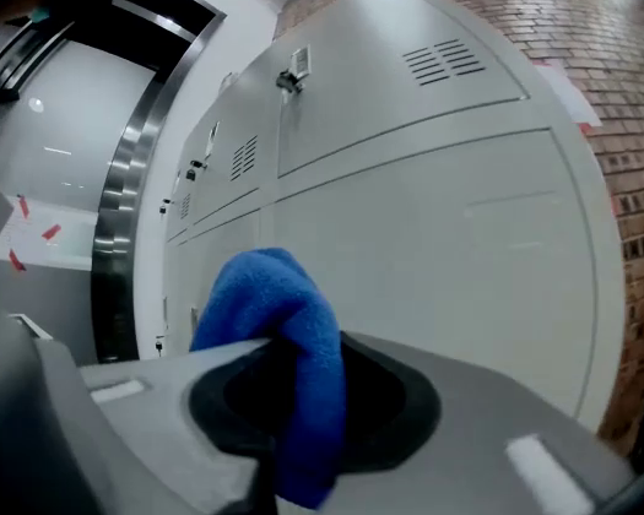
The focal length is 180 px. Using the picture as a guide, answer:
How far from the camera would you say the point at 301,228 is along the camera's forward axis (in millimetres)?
179

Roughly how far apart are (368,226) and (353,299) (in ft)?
0.194

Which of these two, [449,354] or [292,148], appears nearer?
[449,354]

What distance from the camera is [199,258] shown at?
0.322m

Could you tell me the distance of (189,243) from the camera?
0.365m

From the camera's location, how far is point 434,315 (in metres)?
0.111

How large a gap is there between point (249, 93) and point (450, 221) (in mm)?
439

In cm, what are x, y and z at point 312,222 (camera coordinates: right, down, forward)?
(-0.9, -3.3, 17.2)

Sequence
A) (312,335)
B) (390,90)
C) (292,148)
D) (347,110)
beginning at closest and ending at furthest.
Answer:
(312,335) → (390,90) → (347,110) → (292,148)

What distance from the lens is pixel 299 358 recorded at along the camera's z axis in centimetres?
8.5

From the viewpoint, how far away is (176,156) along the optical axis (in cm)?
56.6

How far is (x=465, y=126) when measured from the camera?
0.322 feet

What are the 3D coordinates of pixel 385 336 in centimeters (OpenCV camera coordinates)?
(4.7, 5.9, 12.9)

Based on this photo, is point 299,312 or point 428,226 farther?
point 428,226

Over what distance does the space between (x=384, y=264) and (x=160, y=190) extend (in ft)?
2.664

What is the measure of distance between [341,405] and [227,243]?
0.252 metres

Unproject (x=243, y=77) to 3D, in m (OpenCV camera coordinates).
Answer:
(-0.204, -0.462, 0.329)

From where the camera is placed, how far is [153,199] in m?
0.521

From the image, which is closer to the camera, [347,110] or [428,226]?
[428,226]

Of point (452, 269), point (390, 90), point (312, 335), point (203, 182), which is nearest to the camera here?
point (312, 335)

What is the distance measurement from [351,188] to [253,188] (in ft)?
0.490

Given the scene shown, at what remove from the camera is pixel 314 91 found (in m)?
0.184

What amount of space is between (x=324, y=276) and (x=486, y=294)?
0.397 feet
